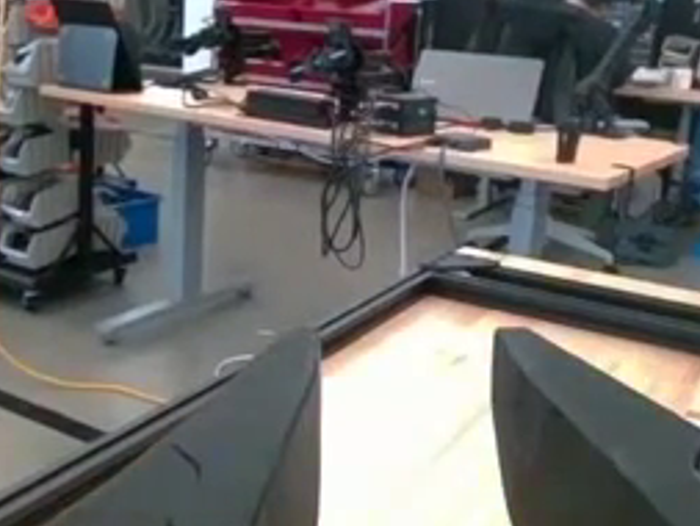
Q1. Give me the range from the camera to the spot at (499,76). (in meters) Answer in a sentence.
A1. The distance between the lens and the spot at (499,76) is 2.7 m.

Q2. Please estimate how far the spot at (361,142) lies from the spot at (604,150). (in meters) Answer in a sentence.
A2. The real-world distance between the spot at (361,142) and the spot at (604,150) is approximately 0.6 m.

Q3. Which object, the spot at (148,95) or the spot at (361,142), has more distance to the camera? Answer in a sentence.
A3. Ranking the spot at (148,95) and the spot at (361,142) by depth, the farther comes out as the spot at (148,95).

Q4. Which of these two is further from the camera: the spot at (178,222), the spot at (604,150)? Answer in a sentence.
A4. Of the spot at (178,222) and the spot at (604,150), the one farther from the camera is the spot at (178,222).

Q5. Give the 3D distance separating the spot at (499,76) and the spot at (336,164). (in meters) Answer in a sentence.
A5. The straight-line distance between the spot at (499,76) and the spot at (336,164) is 0.6 m.

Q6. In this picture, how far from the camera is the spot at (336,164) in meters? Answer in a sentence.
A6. By my estimate, the spot at (336,164) is 2.4 m from the camera.

